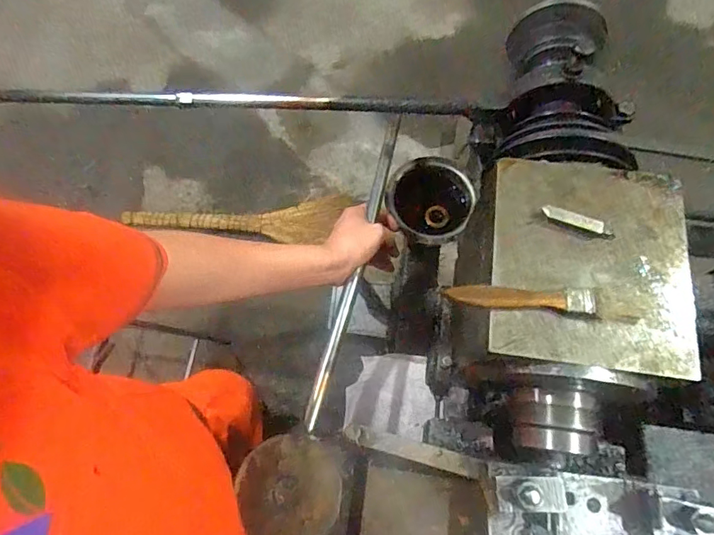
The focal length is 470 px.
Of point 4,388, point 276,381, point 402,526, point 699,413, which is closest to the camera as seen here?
point 4,388

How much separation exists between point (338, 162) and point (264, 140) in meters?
0.260

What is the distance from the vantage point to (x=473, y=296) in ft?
1.180

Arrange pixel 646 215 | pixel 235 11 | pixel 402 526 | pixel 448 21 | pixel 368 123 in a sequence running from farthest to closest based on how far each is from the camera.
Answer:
pixel 448 21
pixel 235 11
pixel 368 123
pixel 402 526
pixel 646 215

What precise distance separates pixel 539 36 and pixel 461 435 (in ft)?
1.446

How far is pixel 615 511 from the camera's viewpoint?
403 mm

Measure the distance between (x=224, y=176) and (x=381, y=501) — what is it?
1387 millimetres

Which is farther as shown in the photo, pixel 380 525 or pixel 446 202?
pixel 446 202

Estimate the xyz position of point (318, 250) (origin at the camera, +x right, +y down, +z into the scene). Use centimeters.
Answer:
(-4.1, -1.8, 50.1)

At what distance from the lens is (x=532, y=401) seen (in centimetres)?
39.4

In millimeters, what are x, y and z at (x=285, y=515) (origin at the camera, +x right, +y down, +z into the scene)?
(-66, 227, 430)

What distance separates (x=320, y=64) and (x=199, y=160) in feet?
2.120

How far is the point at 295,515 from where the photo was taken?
0.429 metres

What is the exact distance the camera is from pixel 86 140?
147.8 centimetres

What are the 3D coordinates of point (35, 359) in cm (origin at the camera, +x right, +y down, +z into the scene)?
(-14.8, 4.2, 21.6)

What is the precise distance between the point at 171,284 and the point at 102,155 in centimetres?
133.7

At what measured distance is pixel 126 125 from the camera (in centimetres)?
151.4

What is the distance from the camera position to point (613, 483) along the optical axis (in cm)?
41.0

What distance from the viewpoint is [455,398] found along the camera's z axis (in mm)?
507

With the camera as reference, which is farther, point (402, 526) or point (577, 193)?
point (402, 526)

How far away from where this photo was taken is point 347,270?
0.518 metres

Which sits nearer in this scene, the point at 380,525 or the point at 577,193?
the point at 577,193

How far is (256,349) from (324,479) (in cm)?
93.6
